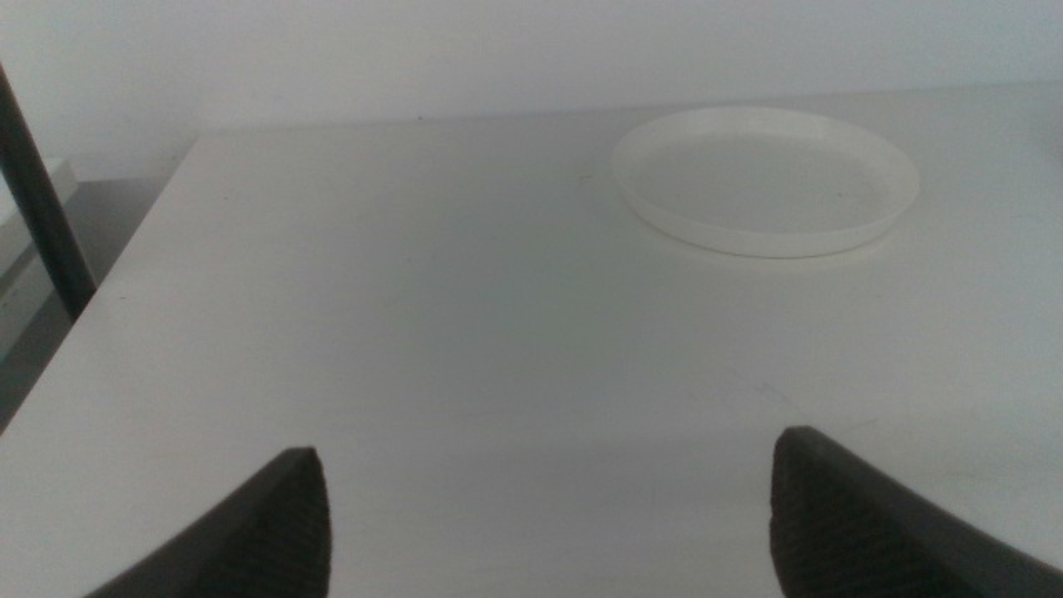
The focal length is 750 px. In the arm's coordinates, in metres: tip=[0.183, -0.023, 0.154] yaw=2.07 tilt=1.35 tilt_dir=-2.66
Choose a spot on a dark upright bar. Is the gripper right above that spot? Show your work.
Dark upright bar: at (40, 198)
Spot straight below the gripper: below the image
Offset right in the image ≈ -0.250 m
Offset up in the image ≈ 0.271 m
Image right, in the arm's axes = (cos(yaw), sin(yaw)) = (cos(2.07), sin(2.07)) = (-0.479, 0.878)
Image up, in the arm's axes = (-sin(yaw), cos(yaw)) = (-0.878, -0.479)
Move = offset right · image right + offset up · image up = -0.250 · (-0.479, 0.878) + 0.271 · (-0.878, -0.479) = (-0.118, -0.349) m
Target = tip + move = (0.183, -0.023) + (-0.118, -0.349) = (0.065, -0.372) m
Distance to move = √((-0.118)² + (-0.349)²) = 0.368 m
Lined up (within 0.02 m)? 0.368 ≥ 0.02, so no
